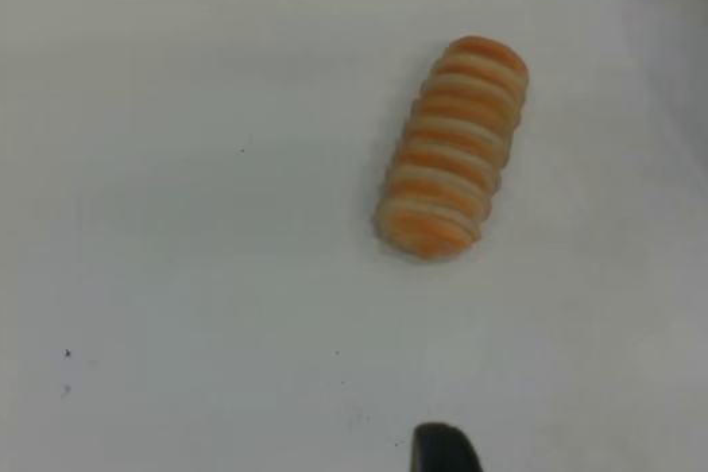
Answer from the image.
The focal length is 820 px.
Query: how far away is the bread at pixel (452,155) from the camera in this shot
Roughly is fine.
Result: Around 48 cm.
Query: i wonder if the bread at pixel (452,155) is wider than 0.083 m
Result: no
